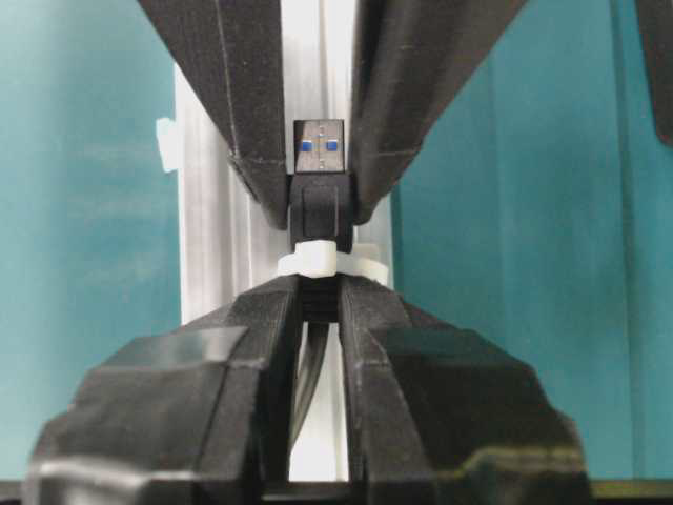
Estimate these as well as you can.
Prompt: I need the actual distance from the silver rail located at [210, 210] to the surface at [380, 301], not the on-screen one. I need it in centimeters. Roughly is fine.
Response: 8 centimeters

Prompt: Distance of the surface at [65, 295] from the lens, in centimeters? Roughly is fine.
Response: 21 centimeters

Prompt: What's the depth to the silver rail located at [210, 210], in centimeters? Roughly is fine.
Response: 19 centimeters

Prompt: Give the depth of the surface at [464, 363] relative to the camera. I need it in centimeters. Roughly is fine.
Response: 9 centimeters

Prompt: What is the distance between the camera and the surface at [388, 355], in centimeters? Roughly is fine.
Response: 10 centimeters

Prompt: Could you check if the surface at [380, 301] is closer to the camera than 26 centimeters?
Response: Yes

